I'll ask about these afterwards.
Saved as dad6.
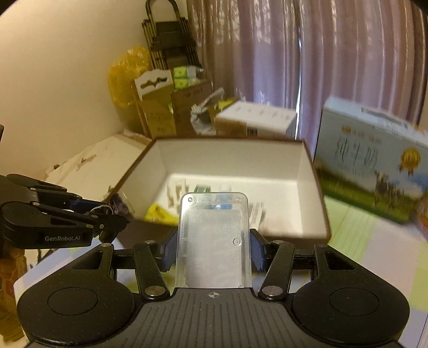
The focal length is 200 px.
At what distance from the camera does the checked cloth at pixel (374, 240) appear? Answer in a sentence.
The camera sees the checked cloth at pixel (374, 240) at a depth of 29.5 centimetres.
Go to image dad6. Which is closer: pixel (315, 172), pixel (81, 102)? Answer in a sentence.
Of pixel (315, 172) and pixel (81, 102), the lower depth value goes to pixel (315, 172).
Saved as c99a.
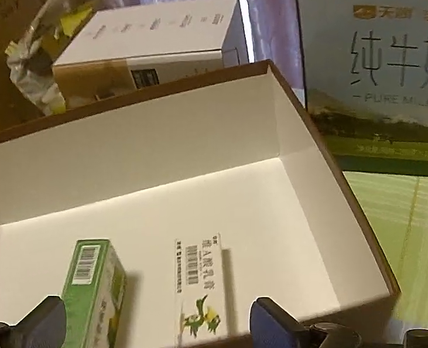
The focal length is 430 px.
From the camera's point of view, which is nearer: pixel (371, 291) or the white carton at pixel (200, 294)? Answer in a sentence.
Measured from the camera, the closer of pixel (371, 291) and the white carton at pixel (200, 294) is pixel (371, 291).
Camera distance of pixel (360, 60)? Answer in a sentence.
In camera coordinates, pixel (360, 60) has a depth of 33.7 centimetres.
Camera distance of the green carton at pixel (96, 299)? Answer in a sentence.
The estimated depth of the green carton at pixel (96, 299) from the camera is 30.0 centimetres.
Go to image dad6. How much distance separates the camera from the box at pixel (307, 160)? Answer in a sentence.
The box at pixel (307, 160) lies at roughly 34.8 centimetres from the camera.
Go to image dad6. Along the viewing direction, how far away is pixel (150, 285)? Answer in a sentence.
The estimated depth of pixel (150, 285) from the camera is 6.0 centimetres.
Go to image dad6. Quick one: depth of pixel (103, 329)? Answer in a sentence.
Pixel (103, 329) has a depth from the camera of 3.6 centimetres.
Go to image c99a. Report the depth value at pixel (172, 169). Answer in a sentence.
Pixel (172, 169) lies at roughly 43.1 centimetres from the camera.
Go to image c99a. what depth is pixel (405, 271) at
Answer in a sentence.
From where the picture was taken, pixel (405, 271) is about 33.4 centimetres away.
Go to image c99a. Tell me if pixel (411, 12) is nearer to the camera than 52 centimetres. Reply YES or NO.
YES
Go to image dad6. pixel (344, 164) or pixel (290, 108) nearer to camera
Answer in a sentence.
From the camera's viewpoint, the closer of pixel (344, 164) and pixel (290, 108) is pixel (344, 164).
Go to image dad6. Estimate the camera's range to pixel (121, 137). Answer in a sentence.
From the lens, pixel (121, 137) is about 144.6 centimetres away.
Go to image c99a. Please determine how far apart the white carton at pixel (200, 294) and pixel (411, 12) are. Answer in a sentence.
A straight line from the white carton at pixel (200, 294) to pixel (411, 12) would be 27.4 centimetres long.
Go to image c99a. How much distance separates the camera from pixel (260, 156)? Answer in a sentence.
Looking through the camera, pixel (260, 156) is about 43.9 centimetres away.
